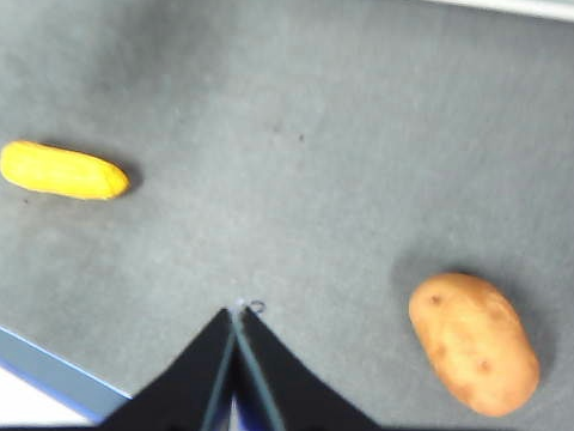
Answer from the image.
Q1. If I stand where the camera is, which way do I move my hand to go from the yellow corn cob to the brown potato, left or right?
A1. right

Q2. If the camera faces along -z, as in OpenGL, which would have the larger z coordinate, the brown potato or the yellow corn cob?
A2. the brown potato

Q3. If the yellow corn cob slid sideways at a constant speed, which way, right or left, would get it out of the photo sooner?
A3. left

Q4. To slide the brown potato toward the centre of the photo, which side of it should I push, left or right?
A4. right

Q5. With a depth crop keeping only points closer than some threshold, which of the brown potato or the yellow corn cob could be kept while the other is removed?
A5. the brown potato

